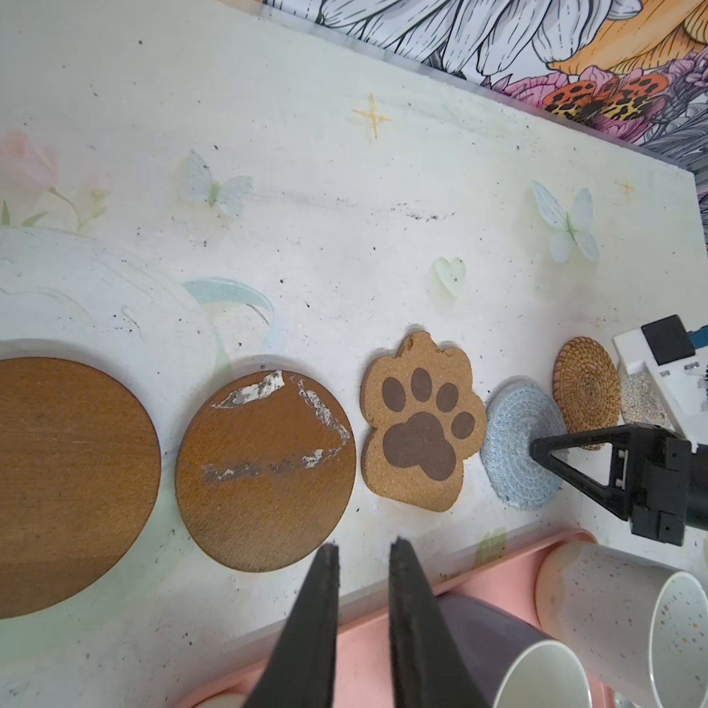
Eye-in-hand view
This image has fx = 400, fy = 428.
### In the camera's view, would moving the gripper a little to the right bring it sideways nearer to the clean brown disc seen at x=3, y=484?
no

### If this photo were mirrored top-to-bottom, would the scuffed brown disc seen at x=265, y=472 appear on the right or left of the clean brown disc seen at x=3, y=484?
right

